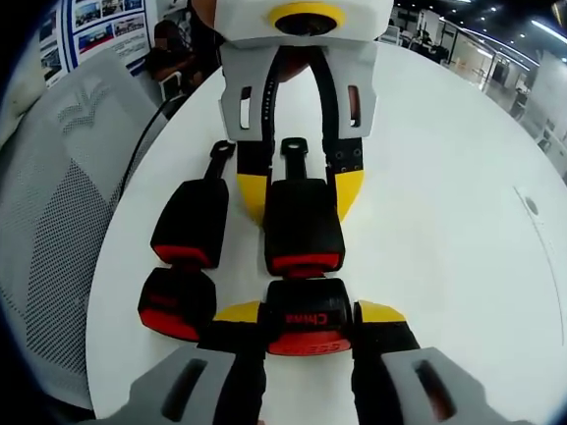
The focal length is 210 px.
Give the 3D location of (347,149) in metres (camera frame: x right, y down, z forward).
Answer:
(0.040, -0.040, 0.124)

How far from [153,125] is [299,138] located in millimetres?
252

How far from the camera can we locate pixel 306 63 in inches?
4.28

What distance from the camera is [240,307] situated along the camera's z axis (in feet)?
0.32

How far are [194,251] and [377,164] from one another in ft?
0.67

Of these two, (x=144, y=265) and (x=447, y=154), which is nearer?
(x=144, y=265)

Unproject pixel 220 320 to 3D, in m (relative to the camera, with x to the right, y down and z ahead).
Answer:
(-0.030, 0.049, 0.084)

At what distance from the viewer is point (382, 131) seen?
261mm

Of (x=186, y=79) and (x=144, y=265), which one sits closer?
(x=144, y=265)

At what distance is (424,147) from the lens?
0.789 feet

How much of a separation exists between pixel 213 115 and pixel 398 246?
317 millimetres

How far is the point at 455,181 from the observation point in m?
0.20

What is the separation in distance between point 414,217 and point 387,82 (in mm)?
420

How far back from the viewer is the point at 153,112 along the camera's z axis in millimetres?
276

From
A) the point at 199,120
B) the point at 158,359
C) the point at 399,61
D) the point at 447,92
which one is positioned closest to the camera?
the point at 158,359

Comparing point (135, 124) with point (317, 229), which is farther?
point (135, 124)

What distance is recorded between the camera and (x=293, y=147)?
0.21m

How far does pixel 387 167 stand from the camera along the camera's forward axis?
21.2 cm

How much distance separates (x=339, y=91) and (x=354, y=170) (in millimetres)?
53

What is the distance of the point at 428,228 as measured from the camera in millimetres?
161

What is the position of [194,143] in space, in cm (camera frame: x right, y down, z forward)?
(-12.1, -9.2, 25.3)

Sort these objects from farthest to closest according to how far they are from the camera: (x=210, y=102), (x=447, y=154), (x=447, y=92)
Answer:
1. (x=447, y=92)
2. (x=210, y=102)
3. (x=447, y=154)

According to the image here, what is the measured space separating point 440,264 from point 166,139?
1.223 feet
